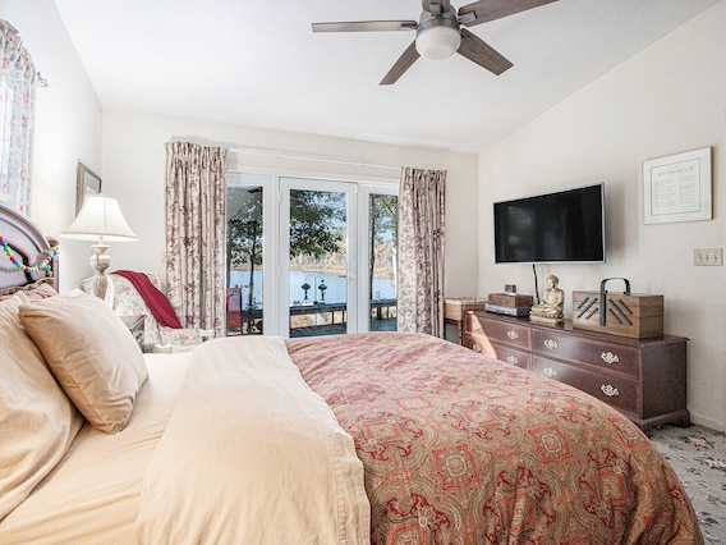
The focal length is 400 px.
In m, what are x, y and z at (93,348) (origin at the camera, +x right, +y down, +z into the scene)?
(-0.76, 0.22, 1.12)

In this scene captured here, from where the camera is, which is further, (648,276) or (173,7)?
(648,276)

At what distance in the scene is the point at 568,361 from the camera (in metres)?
2.98

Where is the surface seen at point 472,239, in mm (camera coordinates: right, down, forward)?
(1287, -384, 4709)

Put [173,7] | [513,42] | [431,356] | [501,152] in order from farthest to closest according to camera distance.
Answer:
1. [501,152]
2. [513,42]
3. [173,7]
4. [431,356]

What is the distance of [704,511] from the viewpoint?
71.0 inches

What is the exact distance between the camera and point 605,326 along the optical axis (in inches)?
113

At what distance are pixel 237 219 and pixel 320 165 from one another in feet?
3.25

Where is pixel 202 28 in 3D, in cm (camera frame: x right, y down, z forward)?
(-99, -150, 244)

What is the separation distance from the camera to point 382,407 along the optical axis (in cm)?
121

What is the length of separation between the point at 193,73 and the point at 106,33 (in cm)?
56

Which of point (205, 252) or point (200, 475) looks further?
point (205, 252)

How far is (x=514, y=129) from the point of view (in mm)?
4158

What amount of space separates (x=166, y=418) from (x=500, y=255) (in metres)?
3.59

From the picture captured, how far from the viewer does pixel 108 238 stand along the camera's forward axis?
228cm

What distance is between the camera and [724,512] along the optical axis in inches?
70.7

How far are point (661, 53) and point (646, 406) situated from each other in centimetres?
249

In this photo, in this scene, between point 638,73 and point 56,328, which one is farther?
point 638,73

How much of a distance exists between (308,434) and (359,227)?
343 cm

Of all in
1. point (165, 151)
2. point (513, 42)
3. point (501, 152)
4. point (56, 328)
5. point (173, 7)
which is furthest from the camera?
point (501, 152)

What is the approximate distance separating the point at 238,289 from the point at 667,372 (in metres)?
3.47

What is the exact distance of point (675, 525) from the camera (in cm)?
117

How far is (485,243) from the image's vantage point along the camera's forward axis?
4.65 metres
